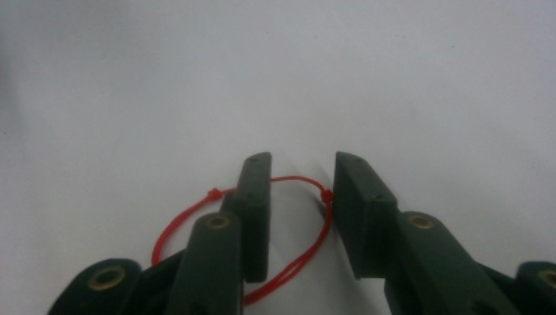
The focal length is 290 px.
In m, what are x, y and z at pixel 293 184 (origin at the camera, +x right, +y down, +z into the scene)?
(0.006, 0.011, 0.117)

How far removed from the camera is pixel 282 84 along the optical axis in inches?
5.56

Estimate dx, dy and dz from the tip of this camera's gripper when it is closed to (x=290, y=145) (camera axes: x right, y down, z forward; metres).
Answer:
(-0.003, -0.012, 0.013)

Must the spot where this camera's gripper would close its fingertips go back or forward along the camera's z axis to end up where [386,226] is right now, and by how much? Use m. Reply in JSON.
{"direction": "back", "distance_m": 0.043}

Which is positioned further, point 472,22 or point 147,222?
point 472,22

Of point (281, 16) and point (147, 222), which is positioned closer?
point (147, 222)

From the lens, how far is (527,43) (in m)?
0.155

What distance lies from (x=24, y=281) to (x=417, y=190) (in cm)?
15.0

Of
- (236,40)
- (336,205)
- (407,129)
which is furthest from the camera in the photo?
(236,40)

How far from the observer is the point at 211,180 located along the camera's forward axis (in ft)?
0.385

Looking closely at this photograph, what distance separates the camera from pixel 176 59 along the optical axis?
0.150 m

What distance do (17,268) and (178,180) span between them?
0.206ft

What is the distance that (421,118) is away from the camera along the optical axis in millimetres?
131

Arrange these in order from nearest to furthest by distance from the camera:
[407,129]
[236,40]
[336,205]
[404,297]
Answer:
[404,297], [336,205], [407,129], [236,40]

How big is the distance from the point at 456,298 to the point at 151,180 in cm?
10.9

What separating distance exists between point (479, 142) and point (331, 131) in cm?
6.6

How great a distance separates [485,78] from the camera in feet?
0.470

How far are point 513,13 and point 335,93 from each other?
0.413 feet

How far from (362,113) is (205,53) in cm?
8.8

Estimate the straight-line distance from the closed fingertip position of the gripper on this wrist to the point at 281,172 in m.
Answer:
0.010

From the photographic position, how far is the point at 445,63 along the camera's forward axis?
148 millimetres

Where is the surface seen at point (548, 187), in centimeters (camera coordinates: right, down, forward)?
(11.1, 1.2, 11.6)

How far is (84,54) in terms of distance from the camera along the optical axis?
152 millimetres

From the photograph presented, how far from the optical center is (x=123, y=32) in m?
0.160

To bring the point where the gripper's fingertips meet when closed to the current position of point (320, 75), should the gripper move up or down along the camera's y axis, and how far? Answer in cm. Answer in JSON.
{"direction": "up", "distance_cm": 4.8}

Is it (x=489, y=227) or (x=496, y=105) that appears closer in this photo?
(x=489, y=227)

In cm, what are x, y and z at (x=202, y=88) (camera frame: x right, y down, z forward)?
(-3.7, -3.4, 14.0)
